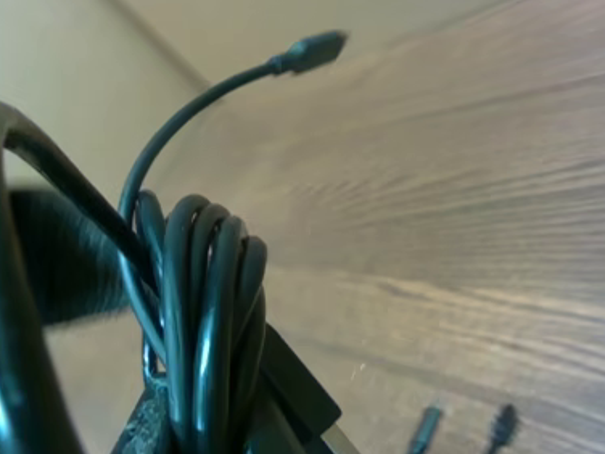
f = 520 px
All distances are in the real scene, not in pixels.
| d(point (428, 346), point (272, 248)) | 26.5 centimeters |
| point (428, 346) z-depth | 42.0 centimeters |
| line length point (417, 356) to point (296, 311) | 15.5 centimeters |
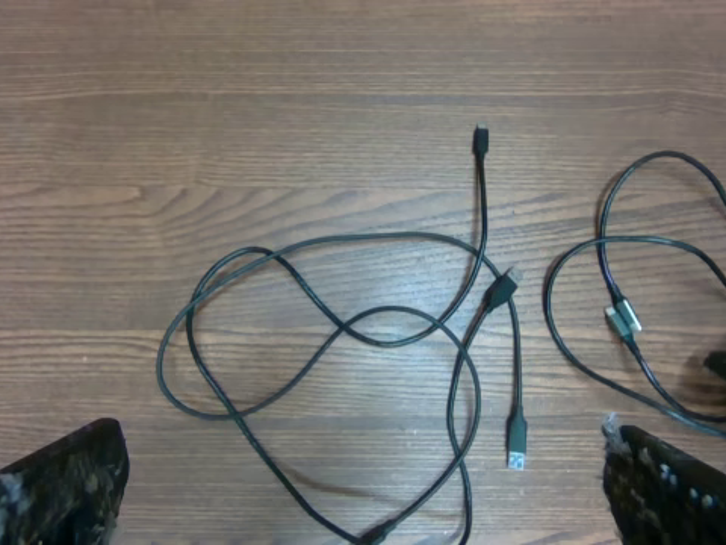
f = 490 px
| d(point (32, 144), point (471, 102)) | 39.1 centimeters |
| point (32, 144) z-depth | 43.0 centimeters |
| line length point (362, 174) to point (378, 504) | 27.4 centimeters |
